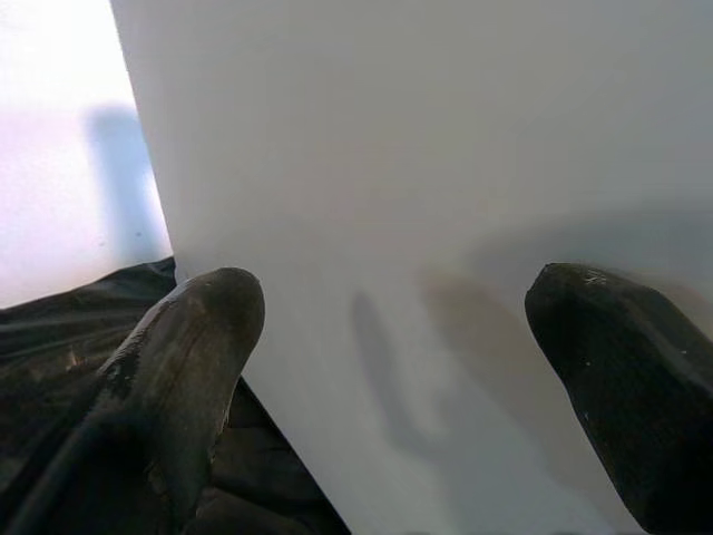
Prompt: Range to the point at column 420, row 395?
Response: About 17.5cm

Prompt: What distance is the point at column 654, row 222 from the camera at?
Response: About 8.8cm

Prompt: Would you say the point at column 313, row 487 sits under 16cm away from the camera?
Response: No

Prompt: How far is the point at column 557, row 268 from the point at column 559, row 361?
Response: About 1.9cm

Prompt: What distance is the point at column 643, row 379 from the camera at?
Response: About 6.6cm

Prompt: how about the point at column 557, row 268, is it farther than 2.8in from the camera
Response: Yes

